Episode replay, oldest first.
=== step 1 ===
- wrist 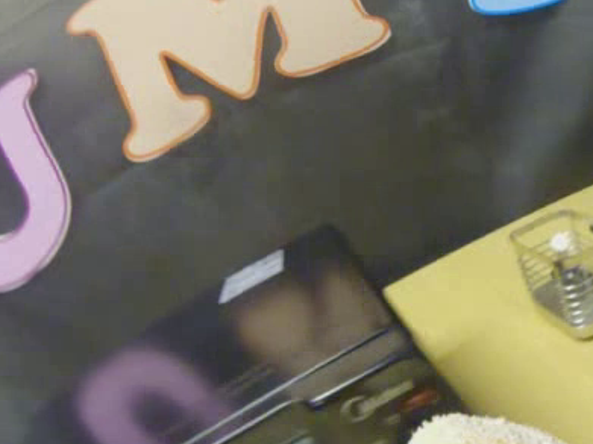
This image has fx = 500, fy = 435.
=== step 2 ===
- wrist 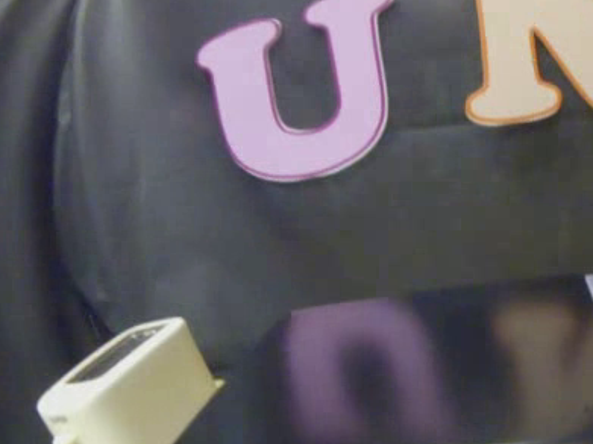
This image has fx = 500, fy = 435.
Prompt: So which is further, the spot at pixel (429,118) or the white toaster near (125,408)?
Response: The spot at pixel (429,118).

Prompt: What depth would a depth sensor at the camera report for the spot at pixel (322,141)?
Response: ~0.708 m.

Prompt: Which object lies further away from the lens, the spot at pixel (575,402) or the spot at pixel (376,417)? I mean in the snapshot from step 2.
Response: The spot at pixel (376,417).

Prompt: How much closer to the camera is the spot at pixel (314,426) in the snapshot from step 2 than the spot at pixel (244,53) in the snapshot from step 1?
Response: 0.412 m.

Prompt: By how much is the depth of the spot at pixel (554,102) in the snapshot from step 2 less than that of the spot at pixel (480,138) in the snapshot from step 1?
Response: 0.129 m.

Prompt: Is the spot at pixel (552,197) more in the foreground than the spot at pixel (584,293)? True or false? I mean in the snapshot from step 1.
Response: False.

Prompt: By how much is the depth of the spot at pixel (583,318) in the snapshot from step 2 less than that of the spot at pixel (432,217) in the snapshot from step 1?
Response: 0.463 m.

